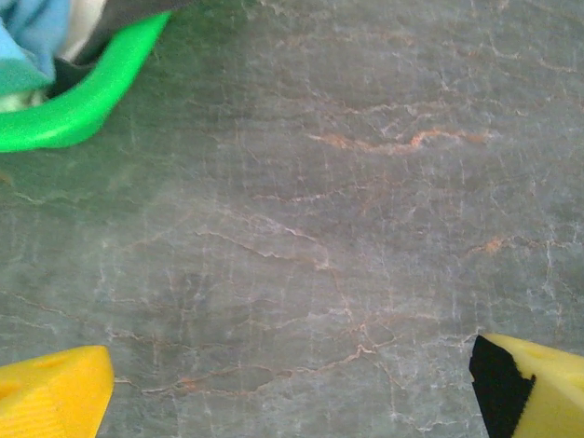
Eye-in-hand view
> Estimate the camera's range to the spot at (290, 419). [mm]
247 mm
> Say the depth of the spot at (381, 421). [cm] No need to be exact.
26 cm
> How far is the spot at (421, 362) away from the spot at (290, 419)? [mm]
109 mm
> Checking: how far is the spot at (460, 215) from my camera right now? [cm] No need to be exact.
32 cm
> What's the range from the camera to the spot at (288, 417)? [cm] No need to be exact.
25 cm
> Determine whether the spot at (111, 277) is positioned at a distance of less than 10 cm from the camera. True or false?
false
